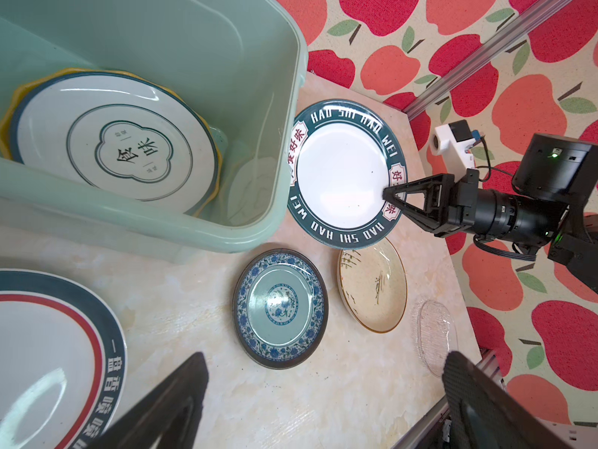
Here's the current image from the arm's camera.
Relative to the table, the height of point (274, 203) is 7.6 inches.
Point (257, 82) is 4.6 inches above the table.
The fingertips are 10.4 inches off the table.
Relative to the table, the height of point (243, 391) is 0.0 inches.
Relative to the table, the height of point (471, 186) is 9.7 inches.
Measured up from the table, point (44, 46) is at 0.0 inches.
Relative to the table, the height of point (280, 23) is 7.2 inches.
